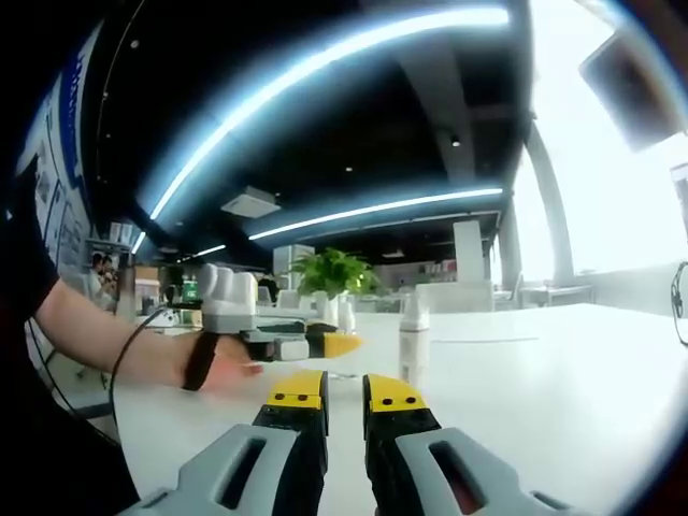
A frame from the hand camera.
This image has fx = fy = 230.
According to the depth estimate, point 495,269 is 4.4 m from the camera.
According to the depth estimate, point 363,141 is 2.6 m from the camera.
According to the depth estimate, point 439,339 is 0.5 m from the camera.
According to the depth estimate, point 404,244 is 5.4 m from the camera.
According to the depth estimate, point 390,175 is 3.2 m from the camera.
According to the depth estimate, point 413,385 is 0.2 m from the camera.
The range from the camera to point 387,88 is 1.8 m.
